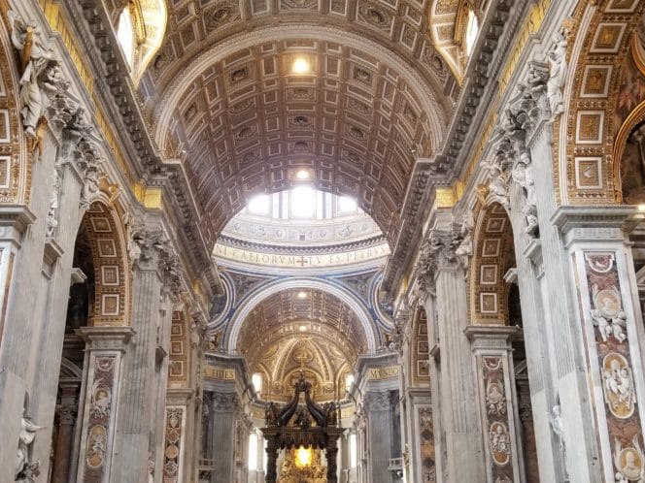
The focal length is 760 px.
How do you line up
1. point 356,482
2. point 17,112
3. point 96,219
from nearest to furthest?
point 17,112
point 96,219
point 356,482

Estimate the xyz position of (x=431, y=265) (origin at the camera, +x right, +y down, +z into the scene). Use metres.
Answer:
(2.73, 0.59, 18.88)

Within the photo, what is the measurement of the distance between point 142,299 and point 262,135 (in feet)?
31.3

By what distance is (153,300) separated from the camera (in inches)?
701

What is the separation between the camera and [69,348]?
57.9 feet

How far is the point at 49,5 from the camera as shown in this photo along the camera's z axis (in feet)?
38.4

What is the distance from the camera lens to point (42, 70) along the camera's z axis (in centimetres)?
1094

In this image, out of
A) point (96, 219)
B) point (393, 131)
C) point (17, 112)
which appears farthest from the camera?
point (393, 131)

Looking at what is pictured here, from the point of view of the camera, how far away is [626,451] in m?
9.31

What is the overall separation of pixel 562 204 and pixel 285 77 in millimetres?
13339

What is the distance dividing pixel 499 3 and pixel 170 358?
51.7 ft

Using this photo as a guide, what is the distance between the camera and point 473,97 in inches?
582

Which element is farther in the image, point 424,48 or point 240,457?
point 240,457

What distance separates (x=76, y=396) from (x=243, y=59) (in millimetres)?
9880

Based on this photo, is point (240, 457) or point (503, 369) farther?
point (240, 457)

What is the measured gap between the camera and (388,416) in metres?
39.7

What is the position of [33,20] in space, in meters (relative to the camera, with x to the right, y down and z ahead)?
(-4.19, -3.20, 10.97)

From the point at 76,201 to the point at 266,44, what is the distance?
9.31m

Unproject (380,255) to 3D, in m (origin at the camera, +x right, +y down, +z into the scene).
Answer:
(3.11, 0.76, 40.73)

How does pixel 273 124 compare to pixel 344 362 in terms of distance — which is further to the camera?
pixel 344 362

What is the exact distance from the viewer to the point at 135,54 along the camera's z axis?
16.9 m

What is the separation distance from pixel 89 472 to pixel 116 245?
15.5 ft

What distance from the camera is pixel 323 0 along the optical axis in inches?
774
